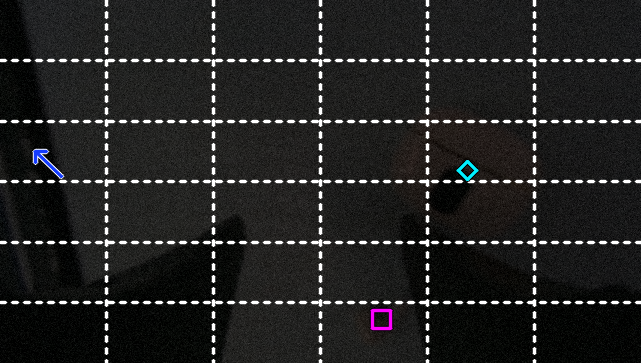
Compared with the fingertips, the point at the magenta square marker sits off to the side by 3.1 cm right.
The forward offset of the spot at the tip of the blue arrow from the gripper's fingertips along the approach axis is 11.3 cm.
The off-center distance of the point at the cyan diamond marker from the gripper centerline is 5.5 cm right.
